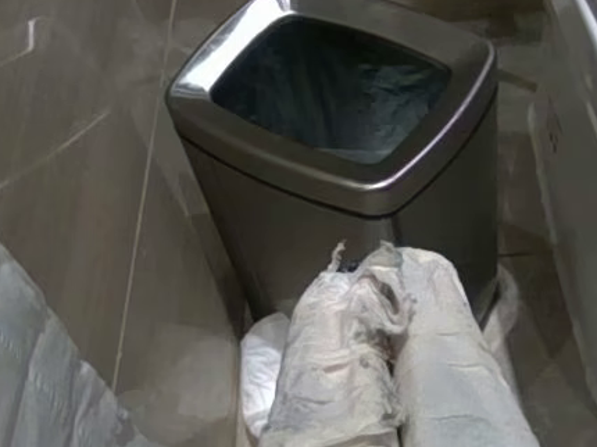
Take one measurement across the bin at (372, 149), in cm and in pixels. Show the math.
True size ≈ 23.9 cm
Edges: (185, 146), (495, 152)
Size in the image = √((495 - 185)² + (152 - 146)²) = 310 px
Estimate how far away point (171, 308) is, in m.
0.715
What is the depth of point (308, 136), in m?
0.800
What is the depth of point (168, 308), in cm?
70.7
